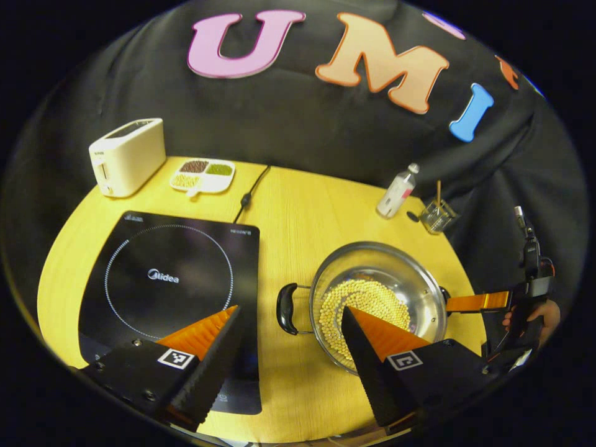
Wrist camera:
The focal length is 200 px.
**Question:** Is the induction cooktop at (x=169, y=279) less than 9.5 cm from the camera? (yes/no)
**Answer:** No.

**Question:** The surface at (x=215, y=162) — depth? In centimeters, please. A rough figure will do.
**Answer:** 51 cm.

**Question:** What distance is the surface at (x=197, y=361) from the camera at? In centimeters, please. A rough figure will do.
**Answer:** 6 cm.

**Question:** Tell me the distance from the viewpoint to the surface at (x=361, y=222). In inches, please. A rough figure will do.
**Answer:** 19 in.

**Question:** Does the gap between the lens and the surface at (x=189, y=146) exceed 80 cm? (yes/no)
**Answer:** No.

